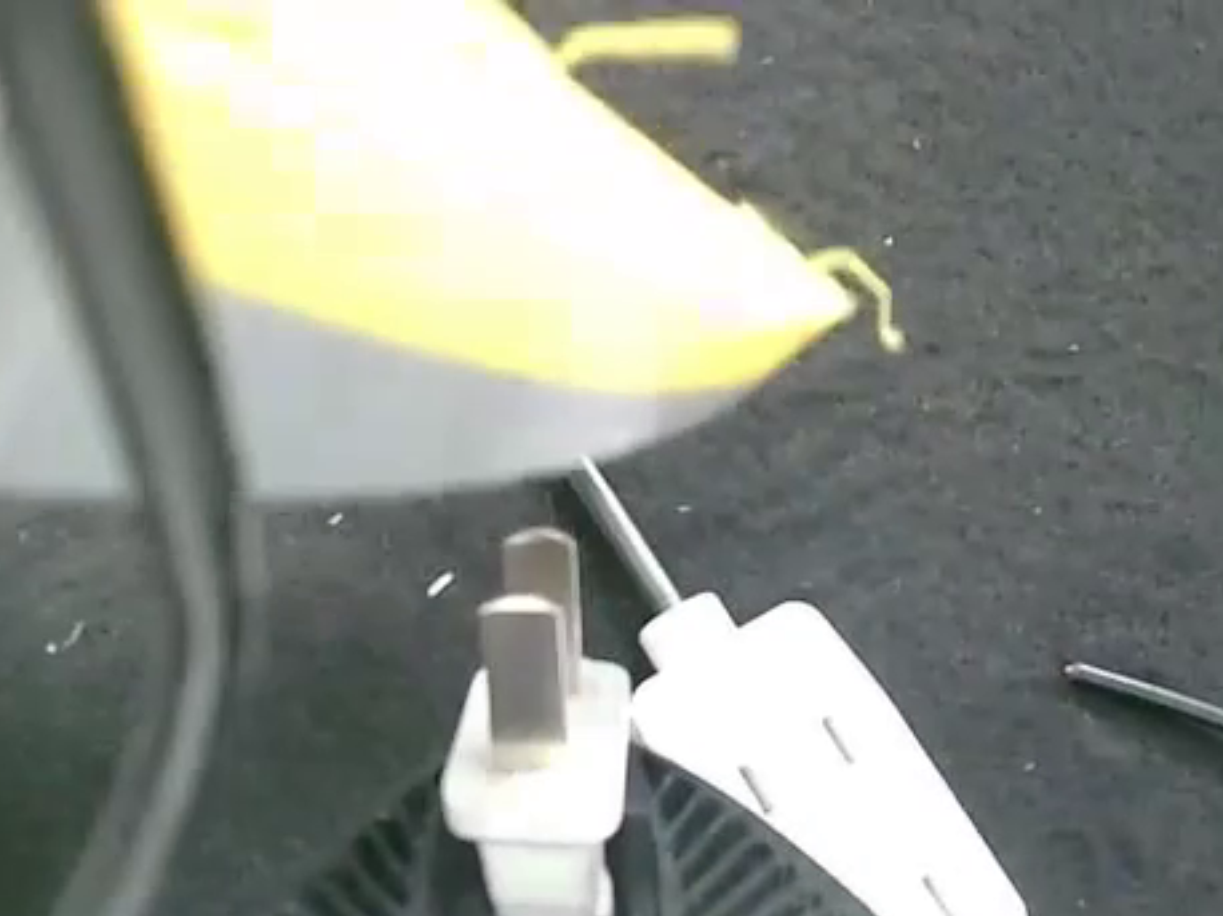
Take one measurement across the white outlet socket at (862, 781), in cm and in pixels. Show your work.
Physical span ≈ 5.8 cm
Edge pixels: (656, 619), (1027, 912)
Apparent span = √((1027 − 656)² + (912 − 619)²) = 473 px
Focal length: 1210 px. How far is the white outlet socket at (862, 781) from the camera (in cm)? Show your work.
Distance = focal length × physical span / apparent span = 1210 × 5.8 / 473 = 14.8 cm
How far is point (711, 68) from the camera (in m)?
0.190
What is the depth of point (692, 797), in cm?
12.0
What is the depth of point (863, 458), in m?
0.177
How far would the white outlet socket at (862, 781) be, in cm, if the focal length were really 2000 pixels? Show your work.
Distance = focal length × physical span / apparent span = 2000 × 5.8 / 473 = 24.5 cm
